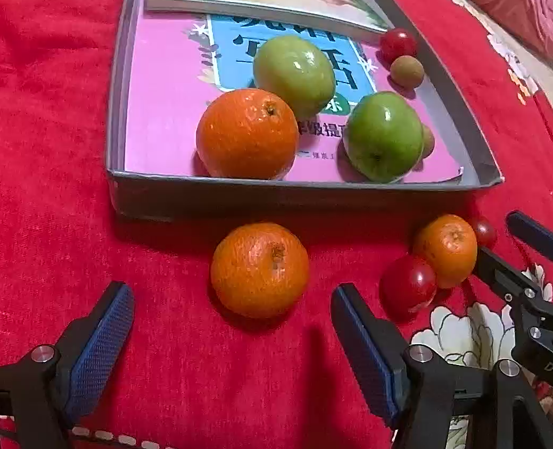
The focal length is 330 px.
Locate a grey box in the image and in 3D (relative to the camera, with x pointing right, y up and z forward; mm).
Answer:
(295, 201), at (8, 9, 134)

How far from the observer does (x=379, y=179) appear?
6.28 inches

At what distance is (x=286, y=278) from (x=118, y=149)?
0.272ft

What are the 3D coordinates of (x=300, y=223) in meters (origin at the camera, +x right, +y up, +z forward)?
(0.011, 0.001, 0.153)

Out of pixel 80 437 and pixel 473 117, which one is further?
pixel 473 117

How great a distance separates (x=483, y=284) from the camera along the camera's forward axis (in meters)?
0.187

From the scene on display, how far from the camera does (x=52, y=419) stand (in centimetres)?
4.8

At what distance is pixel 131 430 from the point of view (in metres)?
0.097

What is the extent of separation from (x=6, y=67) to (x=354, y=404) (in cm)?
26.5

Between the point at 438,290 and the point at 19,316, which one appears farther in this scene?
the point at 438,290

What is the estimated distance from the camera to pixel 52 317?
0.321 feet

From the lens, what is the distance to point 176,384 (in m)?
0.110

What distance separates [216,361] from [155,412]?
1.25 inches

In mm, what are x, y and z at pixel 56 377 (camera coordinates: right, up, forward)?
(-53, -40, 62)

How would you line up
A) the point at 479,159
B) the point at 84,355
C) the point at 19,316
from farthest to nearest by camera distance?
1. the point at 479,159
2. the point at 19,316
3. the point at 84,355

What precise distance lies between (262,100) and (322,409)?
0.131m

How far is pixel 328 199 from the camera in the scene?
0.454 feet

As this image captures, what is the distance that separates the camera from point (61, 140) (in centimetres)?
12.4
